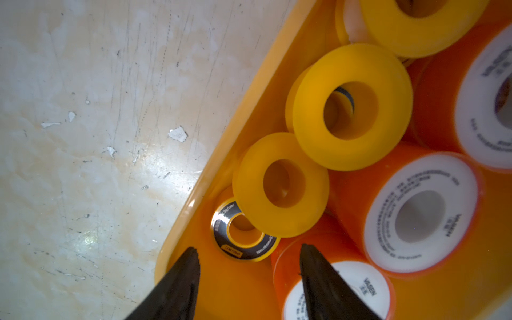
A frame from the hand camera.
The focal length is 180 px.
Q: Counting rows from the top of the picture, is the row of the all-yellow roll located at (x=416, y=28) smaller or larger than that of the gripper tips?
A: The row number is smaller for the all-yellow roll located at (x=416, y=28).
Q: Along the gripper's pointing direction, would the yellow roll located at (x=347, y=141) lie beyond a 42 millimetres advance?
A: nope
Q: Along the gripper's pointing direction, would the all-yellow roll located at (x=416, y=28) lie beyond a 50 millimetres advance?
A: nope
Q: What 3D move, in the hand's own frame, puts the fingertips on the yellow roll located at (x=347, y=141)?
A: Move the gripper 0.052 metres right, 0.050 metres up and 0.028 metres forward.
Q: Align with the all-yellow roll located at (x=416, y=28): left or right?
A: Hmm, right.
